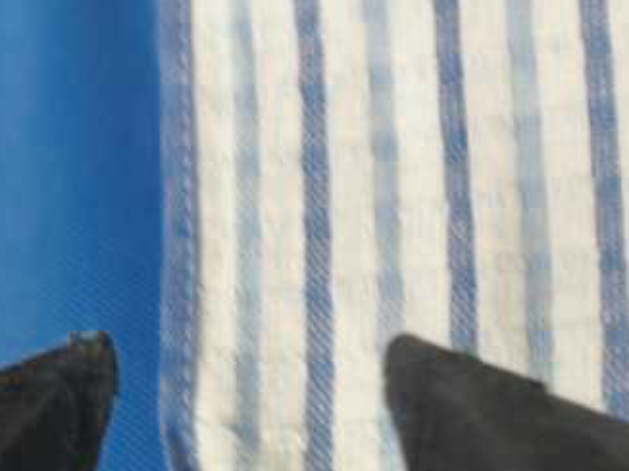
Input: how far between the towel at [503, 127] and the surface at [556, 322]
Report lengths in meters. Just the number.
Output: 0.036
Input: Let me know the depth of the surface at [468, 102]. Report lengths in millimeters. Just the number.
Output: 233
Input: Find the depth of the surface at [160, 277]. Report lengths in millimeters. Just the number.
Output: 230
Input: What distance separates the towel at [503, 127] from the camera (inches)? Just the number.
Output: 9.1
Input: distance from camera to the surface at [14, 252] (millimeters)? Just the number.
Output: 227
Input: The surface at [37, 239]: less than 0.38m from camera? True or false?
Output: True.
